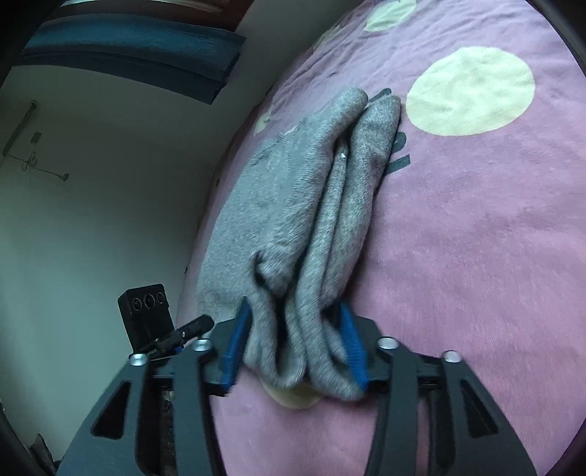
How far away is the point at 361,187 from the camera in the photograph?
0.413 feet

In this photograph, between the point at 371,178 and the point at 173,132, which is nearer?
the point at 371,178

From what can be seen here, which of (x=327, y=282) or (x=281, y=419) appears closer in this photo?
(x=327, y=282)

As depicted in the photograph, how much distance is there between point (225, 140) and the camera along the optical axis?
3.035 feet

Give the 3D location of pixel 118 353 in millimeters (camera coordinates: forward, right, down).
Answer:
(803, -911, 544)

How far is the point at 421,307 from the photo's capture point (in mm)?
91

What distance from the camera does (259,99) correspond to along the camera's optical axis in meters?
0.684

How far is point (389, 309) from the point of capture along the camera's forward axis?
107mm

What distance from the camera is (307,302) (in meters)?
0.107

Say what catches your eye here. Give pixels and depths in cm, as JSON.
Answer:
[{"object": "garment", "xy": [293, 205], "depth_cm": 12.1}, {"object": "purple sheet", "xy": [476, 238], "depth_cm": 7.7}, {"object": "wall", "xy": [110, 201], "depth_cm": 84.8}]

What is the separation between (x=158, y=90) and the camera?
63.9cm

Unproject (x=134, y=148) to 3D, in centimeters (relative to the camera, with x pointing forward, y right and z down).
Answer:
(91.2, -87.7, -53.9)

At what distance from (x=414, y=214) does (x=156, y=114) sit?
3.766 feet

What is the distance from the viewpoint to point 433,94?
112 mm

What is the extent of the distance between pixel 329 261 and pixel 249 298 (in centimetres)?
4.5

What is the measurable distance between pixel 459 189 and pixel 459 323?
0.065 m

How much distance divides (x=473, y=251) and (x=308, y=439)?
0.475ft
